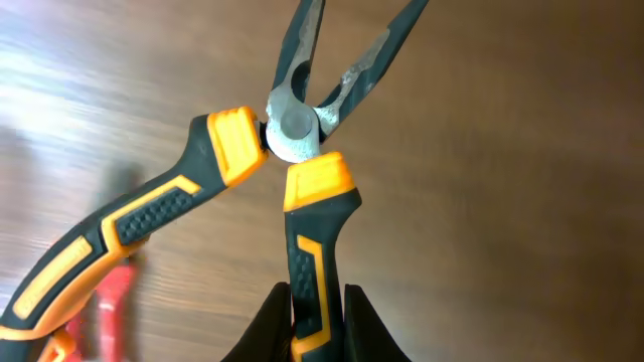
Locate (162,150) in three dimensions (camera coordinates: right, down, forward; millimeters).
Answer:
(-124, -23, 258)

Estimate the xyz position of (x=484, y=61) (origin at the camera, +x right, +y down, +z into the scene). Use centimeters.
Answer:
(14.0, -10.0, 27.5)

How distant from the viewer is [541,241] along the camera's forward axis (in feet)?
0.962

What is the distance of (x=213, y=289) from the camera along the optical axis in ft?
0.888

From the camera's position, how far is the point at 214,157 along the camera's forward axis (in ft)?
0.291

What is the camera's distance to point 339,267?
0.279 meters

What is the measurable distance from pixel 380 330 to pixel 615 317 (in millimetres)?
374

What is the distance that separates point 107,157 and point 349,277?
219 mm

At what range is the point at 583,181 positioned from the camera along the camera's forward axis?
0.957ft

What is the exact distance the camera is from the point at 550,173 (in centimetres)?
28.8

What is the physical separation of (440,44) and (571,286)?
0.825ft

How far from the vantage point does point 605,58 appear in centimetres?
28.4

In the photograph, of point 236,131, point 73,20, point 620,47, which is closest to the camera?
point 236,131

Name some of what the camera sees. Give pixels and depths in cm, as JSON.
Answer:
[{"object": "orange-and-black pliers", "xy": [303, 191], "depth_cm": 8.6}]

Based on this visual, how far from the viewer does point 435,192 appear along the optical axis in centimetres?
28.0

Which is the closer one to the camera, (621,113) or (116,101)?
(116,101)

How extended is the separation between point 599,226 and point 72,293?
387mm

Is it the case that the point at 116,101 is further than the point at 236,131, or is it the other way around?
the point at 116,101
